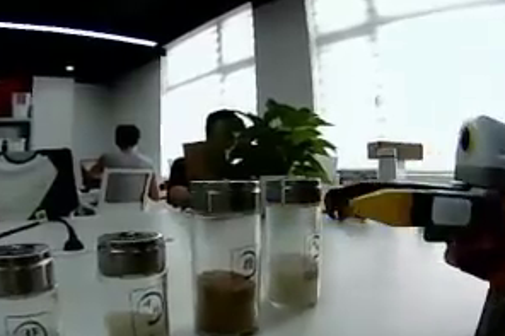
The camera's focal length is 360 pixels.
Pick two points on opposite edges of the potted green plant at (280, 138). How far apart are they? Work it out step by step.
Physical span ≈ 27.1 cm
Edges: (238, 137), (327, 141)
Apparent span = √((327 − 238)² + (141 − 137)²) = 89 px
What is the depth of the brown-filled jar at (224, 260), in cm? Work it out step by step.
Physical span ≈ 4.9 cm
Edges: (193, 260), (258, 260)
Apparent span = 258 − 193 = 65 px
Depth = focal length × physical span / apparent span = 360 × 4.9 / 65 = 27.1 cm
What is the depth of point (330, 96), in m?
2.664
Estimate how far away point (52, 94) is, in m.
4.881
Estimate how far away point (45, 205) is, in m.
1.181
